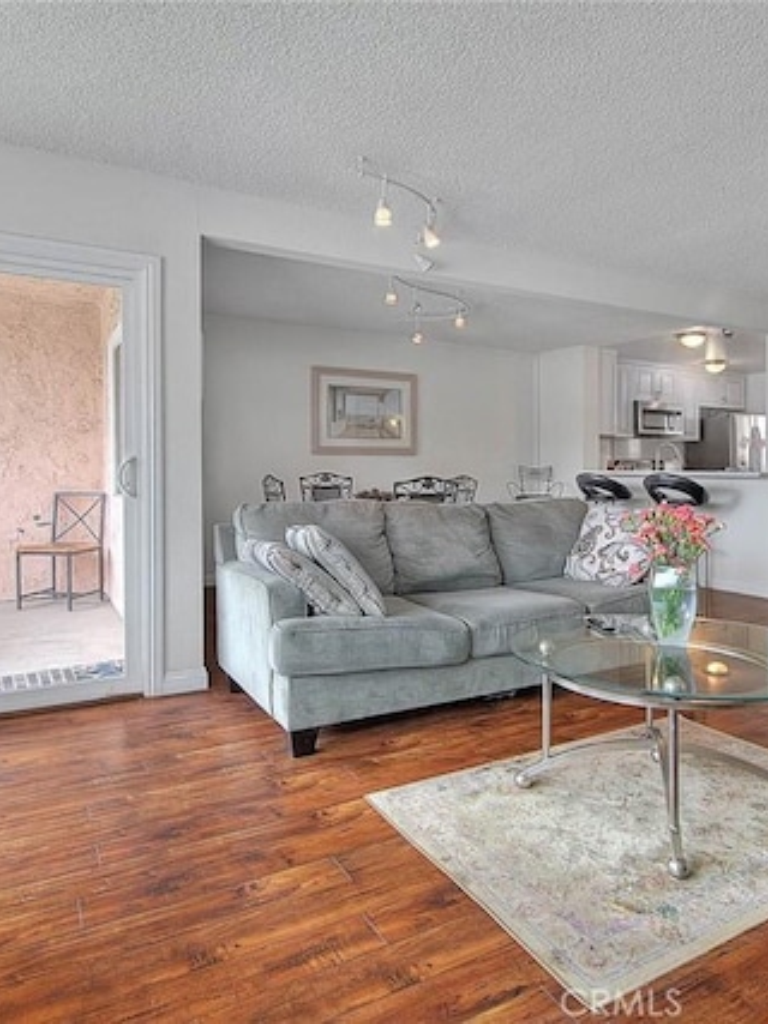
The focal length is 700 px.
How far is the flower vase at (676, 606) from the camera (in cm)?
231.2
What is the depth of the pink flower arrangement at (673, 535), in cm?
231.2
